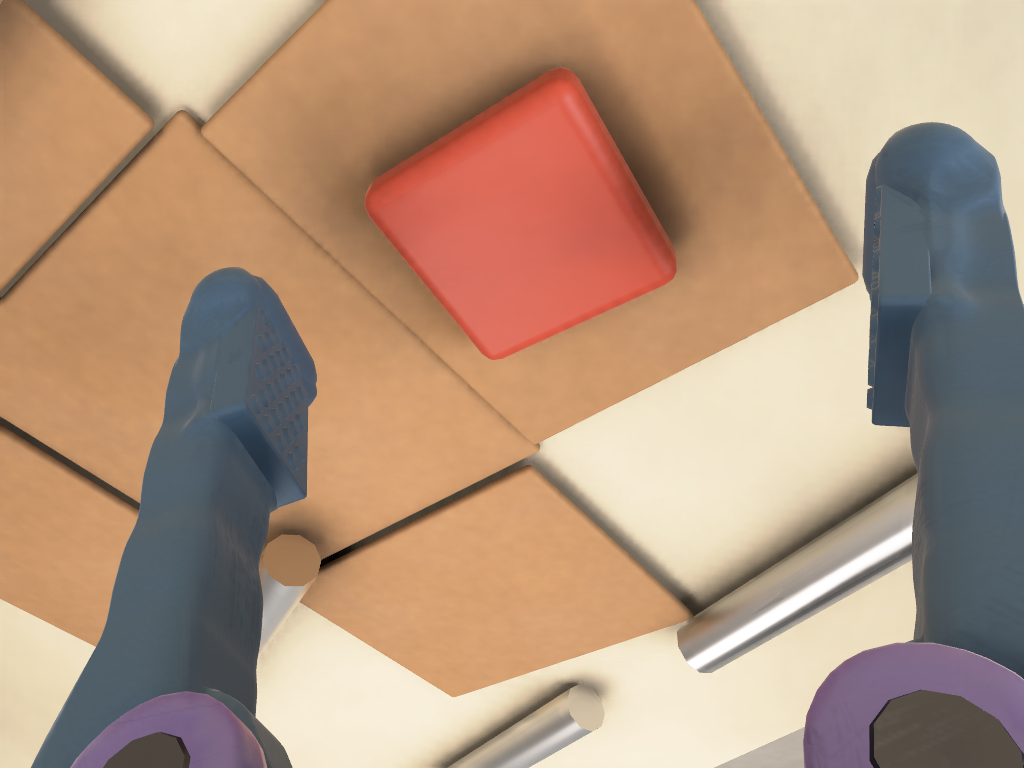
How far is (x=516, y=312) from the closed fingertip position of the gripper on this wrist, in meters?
0.03

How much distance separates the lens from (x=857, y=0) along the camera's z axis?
13.1cm

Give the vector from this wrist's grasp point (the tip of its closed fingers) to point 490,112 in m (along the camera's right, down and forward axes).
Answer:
(-0.012, -0.029, 0.002)

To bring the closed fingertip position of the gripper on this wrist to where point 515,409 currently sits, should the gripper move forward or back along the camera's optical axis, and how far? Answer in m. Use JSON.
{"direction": "forward", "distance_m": 0.060}

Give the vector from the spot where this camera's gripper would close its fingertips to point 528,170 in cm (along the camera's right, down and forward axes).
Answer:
(-0.5, -1.9, 0.4)

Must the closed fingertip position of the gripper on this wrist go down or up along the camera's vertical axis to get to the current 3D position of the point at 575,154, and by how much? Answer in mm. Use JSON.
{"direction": "up", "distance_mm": 21}

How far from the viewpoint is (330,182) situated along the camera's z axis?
0.15m

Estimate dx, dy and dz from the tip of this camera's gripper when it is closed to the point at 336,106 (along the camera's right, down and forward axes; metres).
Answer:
(-0.042, -0.033, 0.011)

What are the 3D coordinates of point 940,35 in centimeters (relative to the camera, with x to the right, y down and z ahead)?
(7.7, -6.2, 13.4)

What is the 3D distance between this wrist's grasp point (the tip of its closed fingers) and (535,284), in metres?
0.02

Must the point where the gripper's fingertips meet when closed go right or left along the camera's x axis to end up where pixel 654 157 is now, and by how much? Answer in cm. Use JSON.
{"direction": "right", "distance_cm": 2.0}

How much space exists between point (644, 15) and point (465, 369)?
8.9 centimetres

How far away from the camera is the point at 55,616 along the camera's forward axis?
0.924ft

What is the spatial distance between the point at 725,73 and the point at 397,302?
84 mm

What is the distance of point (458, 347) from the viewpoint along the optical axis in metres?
0.18

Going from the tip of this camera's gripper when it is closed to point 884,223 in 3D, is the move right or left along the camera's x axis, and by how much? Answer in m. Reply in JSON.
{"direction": "right", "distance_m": 0.042}

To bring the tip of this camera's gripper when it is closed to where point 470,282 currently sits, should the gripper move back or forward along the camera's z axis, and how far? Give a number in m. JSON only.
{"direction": "forward", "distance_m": 0.021}

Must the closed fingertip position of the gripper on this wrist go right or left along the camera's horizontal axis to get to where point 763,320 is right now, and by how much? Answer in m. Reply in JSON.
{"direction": "right", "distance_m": 0.049}

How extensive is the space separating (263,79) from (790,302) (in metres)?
0.12

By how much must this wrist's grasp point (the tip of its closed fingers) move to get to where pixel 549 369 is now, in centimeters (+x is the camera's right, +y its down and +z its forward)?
(0.1, 1.7, 5.0)
